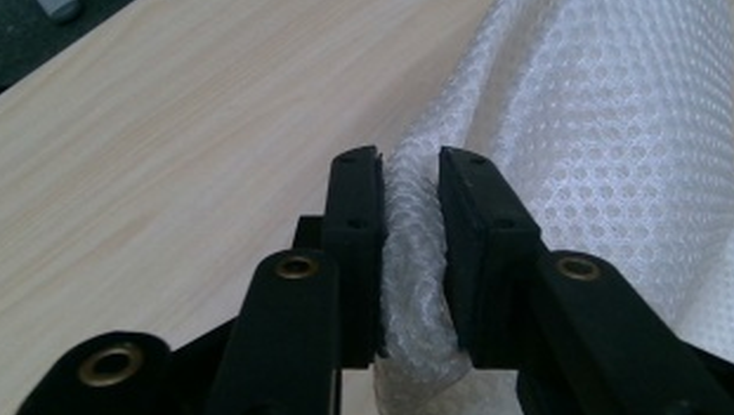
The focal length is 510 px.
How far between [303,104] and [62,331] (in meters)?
0.14

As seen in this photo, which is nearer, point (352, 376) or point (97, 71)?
point (352, 376)

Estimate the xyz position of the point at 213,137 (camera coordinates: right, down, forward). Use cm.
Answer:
(-7.4, -3.4, 24.5)

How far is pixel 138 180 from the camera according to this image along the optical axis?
24.0 centimetres

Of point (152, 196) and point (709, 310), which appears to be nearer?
point (709, 310)

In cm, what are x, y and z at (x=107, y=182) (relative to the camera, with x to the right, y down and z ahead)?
(-12.3, -1.2, 24.1)

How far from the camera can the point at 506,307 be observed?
0.268 ft

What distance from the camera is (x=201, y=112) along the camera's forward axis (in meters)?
0.25

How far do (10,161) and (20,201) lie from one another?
24mm

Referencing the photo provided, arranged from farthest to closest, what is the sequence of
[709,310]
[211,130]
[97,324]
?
[211,130] → [97,324] → [709,310]

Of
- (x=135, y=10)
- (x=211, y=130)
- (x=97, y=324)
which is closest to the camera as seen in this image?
(x=97, y=324)

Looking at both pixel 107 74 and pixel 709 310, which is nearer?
pixel 709 310

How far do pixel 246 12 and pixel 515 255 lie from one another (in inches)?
9.47

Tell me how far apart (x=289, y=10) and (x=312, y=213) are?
0.388 feet

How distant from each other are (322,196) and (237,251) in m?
0.04

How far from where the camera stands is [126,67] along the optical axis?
0.870 feet

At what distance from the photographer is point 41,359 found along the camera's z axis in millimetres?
213

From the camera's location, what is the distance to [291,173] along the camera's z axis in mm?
235

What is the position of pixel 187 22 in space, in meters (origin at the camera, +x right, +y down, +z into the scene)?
(-0.097, -0.101, 0.273)

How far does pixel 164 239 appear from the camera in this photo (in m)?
0.23

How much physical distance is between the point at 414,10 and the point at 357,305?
218mm

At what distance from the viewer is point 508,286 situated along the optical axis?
0.08 m

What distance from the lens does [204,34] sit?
0.27 meters
